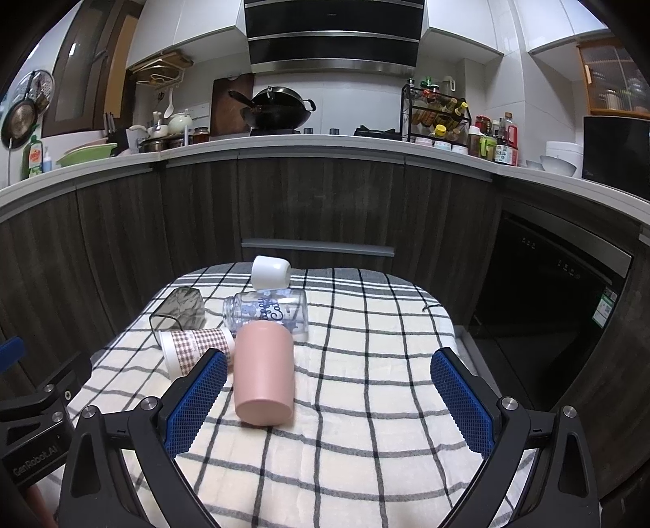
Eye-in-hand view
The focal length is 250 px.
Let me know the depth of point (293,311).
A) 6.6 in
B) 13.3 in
B
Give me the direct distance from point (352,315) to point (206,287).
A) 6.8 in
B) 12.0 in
B
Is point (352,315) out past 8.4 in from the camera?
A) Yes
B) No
A
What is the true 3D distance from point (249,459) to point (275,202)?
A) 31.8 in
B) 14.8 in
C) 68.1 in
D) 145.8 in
A
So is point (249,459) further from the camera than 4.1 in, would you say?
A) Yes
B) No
A
